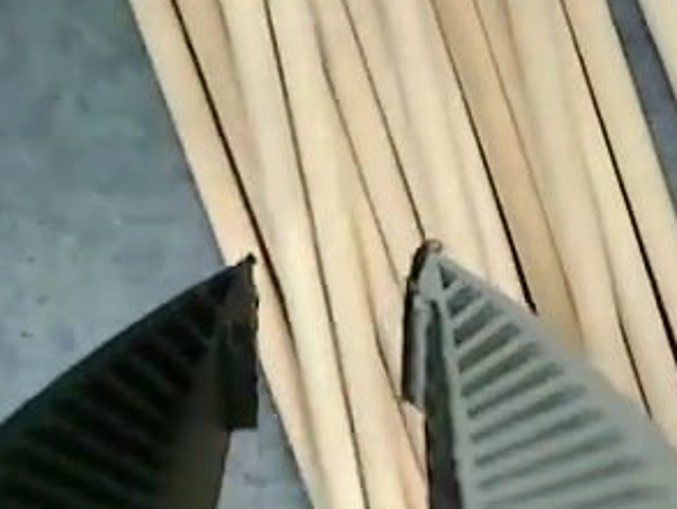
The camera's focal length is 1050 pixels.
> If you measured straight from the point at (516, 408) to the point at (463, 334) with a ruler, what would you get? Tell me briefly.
Just about 0.014 m.
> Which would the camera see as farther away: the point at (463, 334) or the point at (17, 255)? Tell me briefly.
That's the point at (17, 255).
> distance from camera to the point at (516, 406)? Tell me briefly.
Close to 0.105 m.
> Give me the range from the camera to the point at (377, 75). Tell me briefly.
Its depth is about 0.140 m.
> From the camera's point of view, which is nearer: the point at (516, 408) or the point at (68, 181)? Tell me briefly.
Going with the point at (516, 408).
